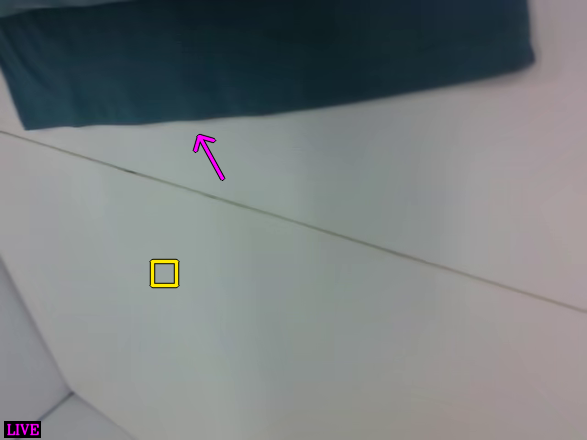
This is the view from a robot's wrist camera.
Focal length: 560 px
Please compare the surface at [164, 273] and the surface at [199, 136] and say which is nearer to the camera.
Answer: surface at [199, 136]
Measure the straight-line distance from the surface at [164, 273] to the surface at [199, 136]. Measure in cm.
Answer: 20.7
